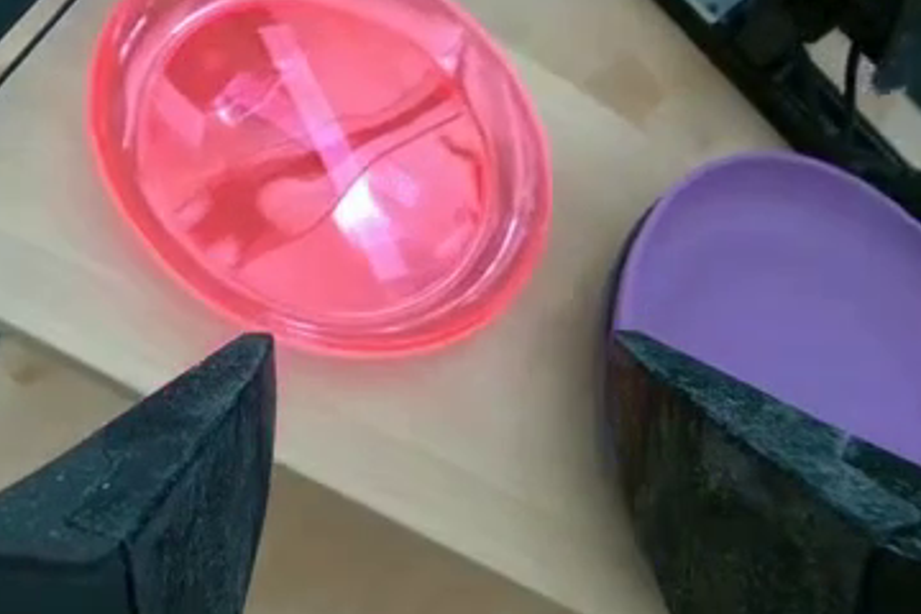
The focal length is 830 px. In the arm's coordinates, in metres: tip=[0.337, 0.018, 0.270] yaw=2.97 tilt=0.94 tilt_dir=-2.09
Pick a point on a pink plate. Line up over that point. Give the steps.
Pink plate: at (315, 139)
Spot straight below the gripper: (115, 593)
Error right in the image ~ 0.024 m
Error up in the image ~ 0.129 m
Image right, in the arm's axes = (cos(yaw), sin(yaw)) = (cos(2.97), sin(2.97)) = (-0.985, 0.171)
Image up, in the arm's axes = (-sin(yaw), cos(yaw)) = (-0.171, -0.985)
Move = error right * image right + error up * image up = 0.024 * (-0.985, 0.171) + 0.129 * (-0.171, -0.985) = (-0.046, -0.123) m
Target = tip + move = (0.337, 0.018) + (-0.046, -0.123) = (0.291, -0.105) m
Length of the move = sqrt((-0.046)**2 + (-0.123)**2) = 0.131 m
Lined up before the move (within 0.02 m)? 0.131 >= 0.02, so no
